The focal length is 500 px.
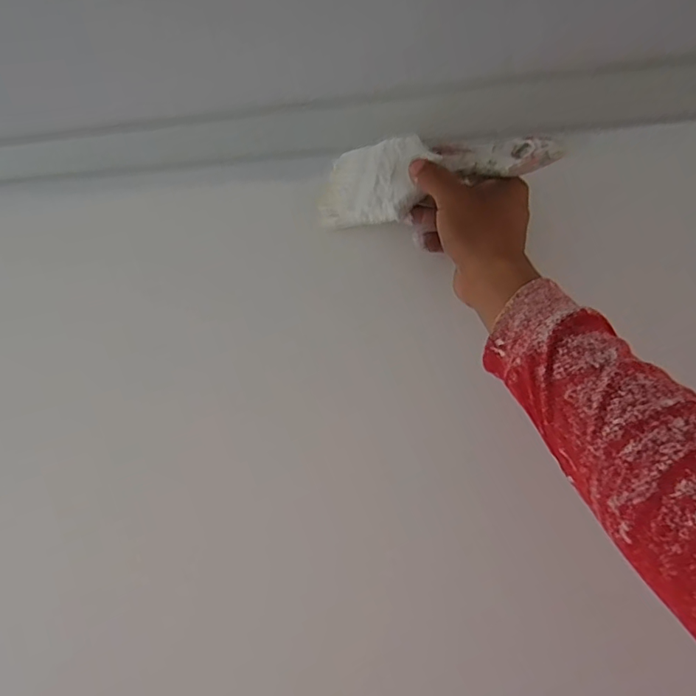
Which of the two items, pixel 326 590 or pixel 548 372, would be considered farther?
pixel 326 590

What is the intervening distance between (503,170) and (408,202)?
0.08 metres

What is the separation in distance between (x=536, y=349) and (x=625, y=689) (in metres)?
0.45

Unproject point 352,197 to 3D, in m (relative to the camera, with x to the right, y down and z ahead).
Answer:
(0.004, -0.132, 0.443)

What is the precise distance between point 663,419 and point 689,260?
0.19 meters

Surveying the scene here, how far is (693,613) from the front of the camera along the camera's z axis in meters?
0.22

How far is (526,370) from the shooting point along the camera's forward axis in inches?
12.09

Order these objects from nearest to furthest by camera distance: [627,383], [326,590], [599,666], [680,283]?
[627,383]
[680,283]
[599,666]
[326,590]

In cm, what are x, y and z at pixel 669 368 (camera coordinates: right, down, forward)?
(27.6, 1.7, 43.4)

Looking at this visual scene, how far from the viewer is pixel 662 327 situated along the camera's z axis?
42.3cm

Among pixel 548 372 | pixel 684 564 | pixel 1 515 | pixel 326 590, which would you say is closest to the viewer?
pixel 684 564

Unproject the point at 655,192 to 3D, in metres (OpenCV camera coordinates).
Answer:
(0.237, -0.120, 0.389)

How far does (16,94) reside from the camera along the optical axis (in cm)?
157.9

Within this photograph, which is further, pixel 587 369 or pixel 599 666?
pixel 599 666

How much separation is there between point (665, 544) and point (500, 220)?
0.735 ft

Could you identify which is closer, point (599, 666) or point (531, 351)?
point (531, 351)

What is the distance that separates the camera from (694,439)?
0.765ft

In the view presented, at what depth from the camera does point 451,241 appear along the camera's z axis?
0.36m

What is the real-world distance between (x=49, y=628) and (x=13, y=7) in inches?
66.24

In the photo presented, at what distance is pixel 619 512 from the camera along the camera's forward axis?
252 millimetres

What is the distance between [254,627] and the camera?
688 millimetres

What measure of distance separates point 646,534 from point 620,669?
0.40 meters

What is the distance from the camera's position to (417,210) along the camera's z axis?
428 mm
